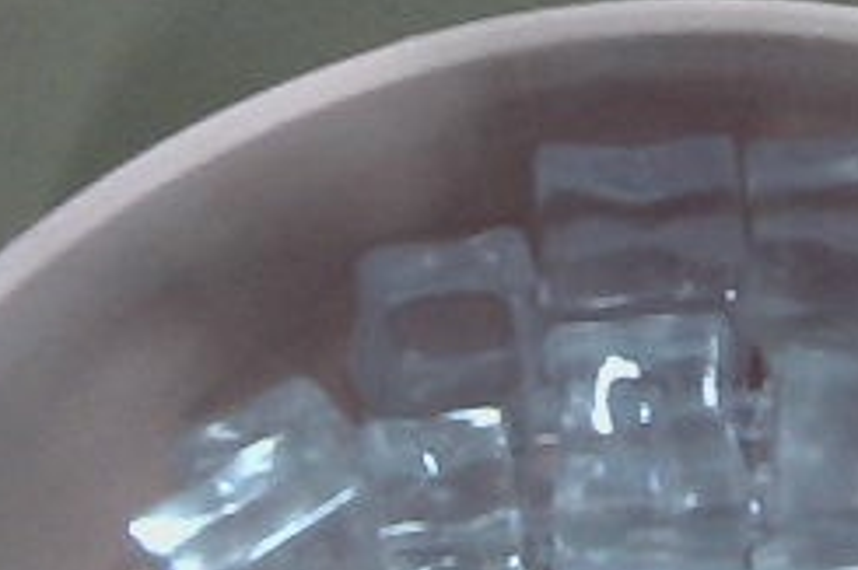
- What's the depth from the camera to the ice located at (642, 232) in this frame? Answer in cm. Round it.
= 19
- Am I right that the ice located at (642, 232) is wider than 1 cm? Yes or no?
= Yes.
